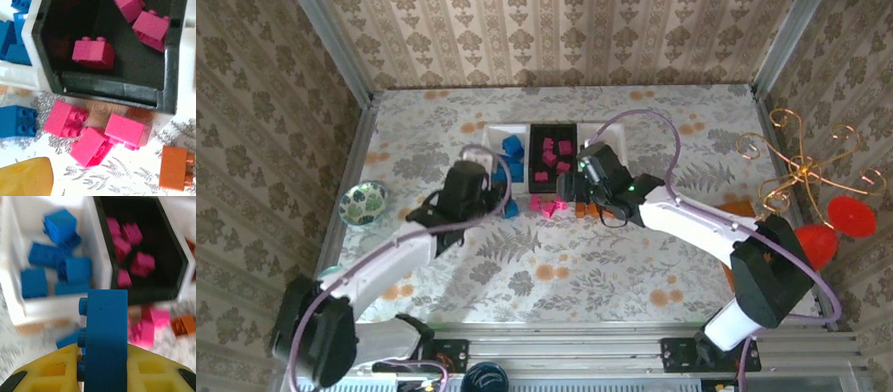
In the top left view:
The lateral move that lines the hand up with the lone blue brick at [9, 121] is 12.4 centimetres left.
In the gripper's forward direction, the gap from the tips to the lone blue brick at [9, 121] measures 12.3 centimetres.
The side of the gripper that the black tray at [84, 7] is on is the left.
